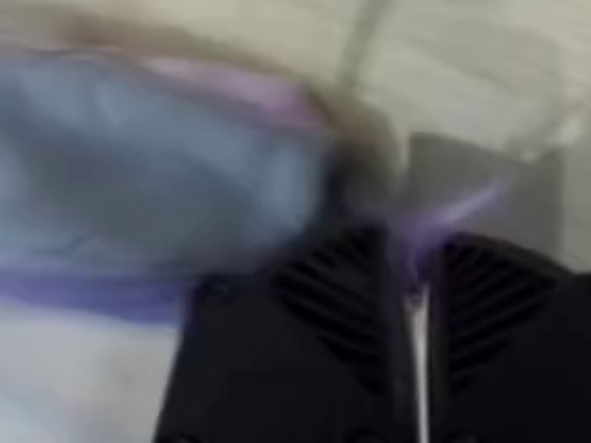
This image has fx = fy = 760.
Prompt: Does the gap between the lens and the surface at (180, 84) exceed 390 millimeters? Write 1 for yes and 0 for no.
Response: 0

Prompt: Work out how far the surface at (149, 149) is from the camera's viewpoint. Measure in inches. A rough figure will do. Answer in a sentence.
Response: The z-distance from the camera to the surface at (149, 149) is 9 inches.

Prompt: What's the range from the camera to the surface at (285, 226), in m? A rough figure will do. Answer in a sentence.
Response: The surface at (285, 226) is at a depth of 0.22 meters.

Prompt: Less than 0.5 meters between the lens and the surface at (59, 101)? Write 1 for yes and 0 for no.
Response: 1

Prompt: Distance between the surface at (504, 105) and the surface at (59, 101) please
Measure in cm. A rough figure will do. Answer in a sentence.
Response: The surface at (59, 101) lies at a distance from the surface at (504, 105) of about 13 centimeters.

